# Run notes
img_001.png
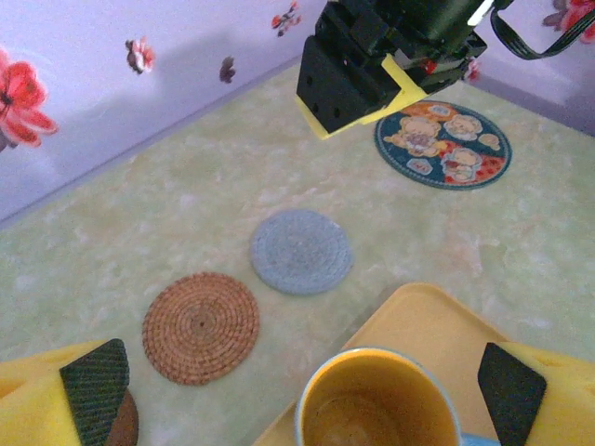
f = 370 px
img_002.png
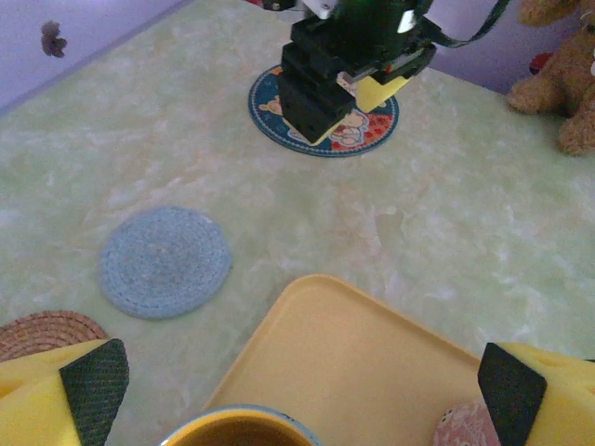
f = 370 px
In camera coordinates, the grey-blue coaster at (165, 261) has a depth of 0.306 m.
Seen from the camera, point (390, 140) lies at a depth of 0.417 m.
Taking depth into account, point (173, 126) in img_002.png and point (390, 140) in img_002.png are 0.244 m apart.
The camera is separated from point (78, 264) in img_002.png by 0.304 m.
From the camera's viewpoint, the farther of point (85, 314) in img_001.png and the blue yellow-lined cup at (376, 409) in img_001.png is point (85, 314) in img_001.png.
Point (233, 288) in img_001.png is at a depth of 0.363 m.
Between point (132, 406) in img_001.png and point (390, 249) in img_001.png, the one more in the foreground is point (132, 406) in img_001.png.
